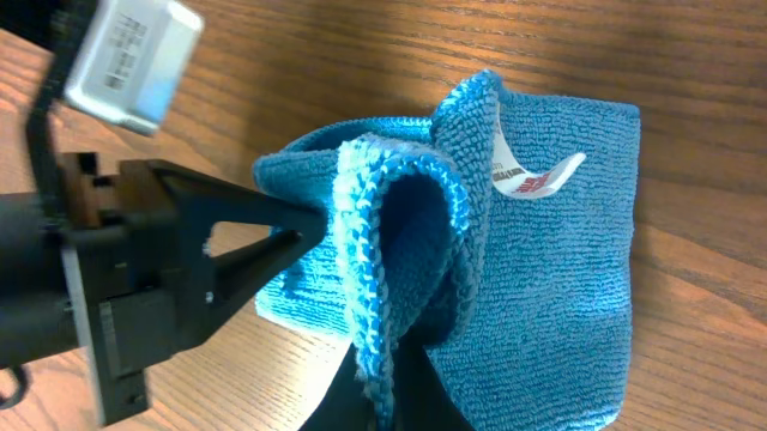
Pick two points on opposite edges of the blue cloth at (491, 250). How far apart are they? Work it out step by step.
Physical size: about 13.3 cm
Opposite edges: (320, 244), (629, 256)
Size in pixels = sqrt((629 - 320)^2 + (256 - 244)^2) = 309 px
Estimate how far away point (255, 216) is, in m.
0.158
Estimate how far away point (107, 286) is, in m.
0.109
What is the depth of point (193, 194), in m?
0.134
